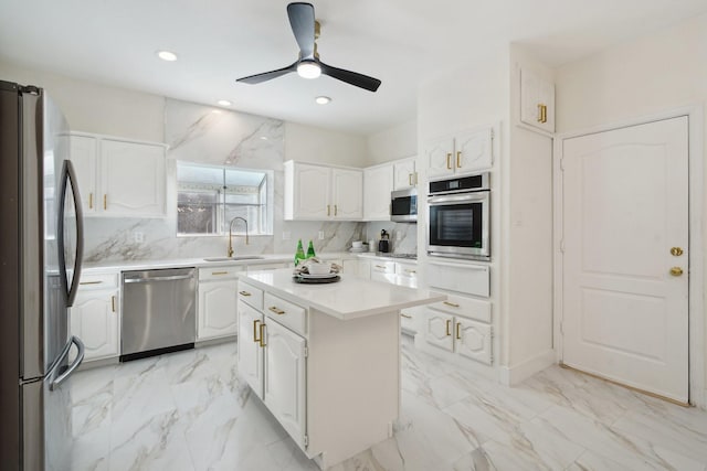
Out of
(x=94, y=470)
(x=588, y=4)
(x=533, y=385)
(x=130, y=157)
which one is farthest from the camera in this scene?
(x=130, y=157)

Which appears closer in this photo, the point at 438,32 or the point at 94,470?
the point at 94,470

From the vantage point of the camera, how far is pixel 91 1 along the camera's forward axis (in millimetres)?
2186

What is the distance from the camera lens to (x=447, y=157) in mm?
3090

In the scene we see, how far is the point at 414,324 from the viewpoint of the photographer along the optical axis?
11.6 ft

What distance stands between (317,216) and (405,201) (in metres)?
1.22

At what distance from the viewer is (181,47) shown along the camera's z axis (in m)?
2.72

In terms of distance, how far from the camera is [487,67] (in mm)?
2809

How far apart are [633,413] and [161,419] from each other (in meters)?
3.07

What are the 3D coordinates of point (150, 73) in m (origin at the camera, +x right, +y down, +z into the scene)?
(-1.89, -1.51, 3.17)

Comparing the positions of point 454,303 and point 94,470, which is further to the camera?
point 454,303

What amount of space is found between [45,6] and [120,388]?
8.89 ft

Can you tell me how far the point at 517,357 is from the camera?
9.00 ft

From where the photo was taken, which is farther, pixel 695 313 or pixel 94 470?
pixel 695 313

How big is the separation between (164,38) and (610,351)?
4258 mm

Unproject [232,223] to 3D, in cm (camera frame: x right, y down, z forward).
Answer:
(-154, -15, 434)

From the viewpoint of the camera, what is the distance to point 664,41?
2.43m

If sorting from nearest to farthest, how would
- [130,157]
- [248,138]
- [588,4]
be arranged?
[588,4], [130,157], [248,138]

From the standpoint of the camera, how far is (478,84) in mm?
2885

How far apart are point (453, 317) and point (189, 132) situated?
11.4 ft

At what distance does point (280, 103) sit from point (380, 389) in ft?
10.8

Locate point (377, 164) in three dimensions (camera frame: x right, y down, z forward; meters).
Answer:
(0.36, -1.06, 5.12)

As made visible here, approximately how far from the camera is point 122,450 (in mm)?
1869
